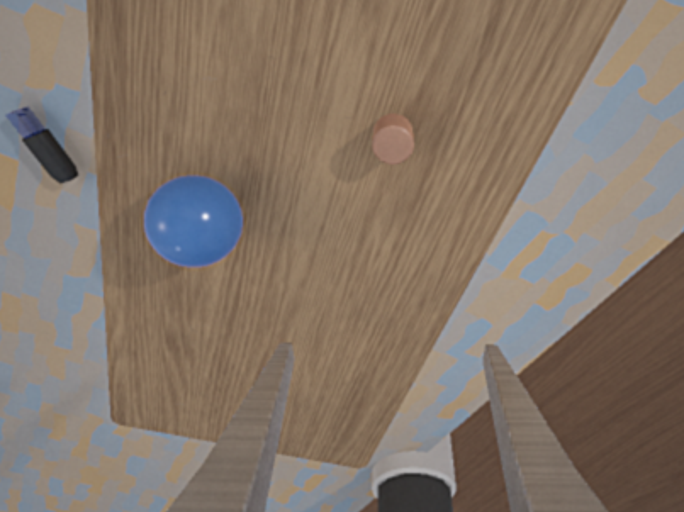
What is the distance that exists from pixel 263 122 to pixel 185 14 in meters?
0.068

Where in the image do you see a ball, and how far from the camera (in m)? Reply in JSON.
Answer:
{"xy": [192, 221], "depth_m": 0.268}

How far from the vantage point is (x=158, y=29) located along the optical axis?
25.5cm

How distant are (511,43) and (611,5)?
0.051 meters

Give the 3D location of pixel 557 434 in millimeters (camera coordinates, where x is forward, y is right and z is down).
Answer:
(1574, 750, 622)

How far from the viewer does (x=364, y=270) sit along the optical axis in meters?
0.345

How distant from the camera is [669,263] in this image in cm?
110.3

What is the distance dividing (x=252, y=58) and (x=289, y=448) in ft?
1.294

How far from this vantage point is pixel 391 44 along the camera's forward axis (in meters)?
0.247

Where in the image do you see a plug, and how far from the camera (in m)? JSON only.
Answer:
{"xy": [43, 144], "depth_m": 0.292}

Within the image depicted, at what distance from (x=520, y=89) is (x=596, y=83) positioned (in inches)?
1.67

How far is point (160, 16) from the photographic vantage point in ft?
0.823

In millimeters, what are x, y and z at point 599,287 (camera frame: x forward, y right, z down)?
(335, 194, 24)

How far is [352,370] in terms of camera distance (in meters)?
0.415

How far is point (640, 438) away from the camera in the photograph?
1552 mm

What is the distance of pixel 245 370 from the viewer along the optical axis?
0.427 metres

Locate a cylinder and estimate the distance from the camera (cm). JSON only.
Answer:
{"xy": [392, 139], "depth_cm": 25.8}
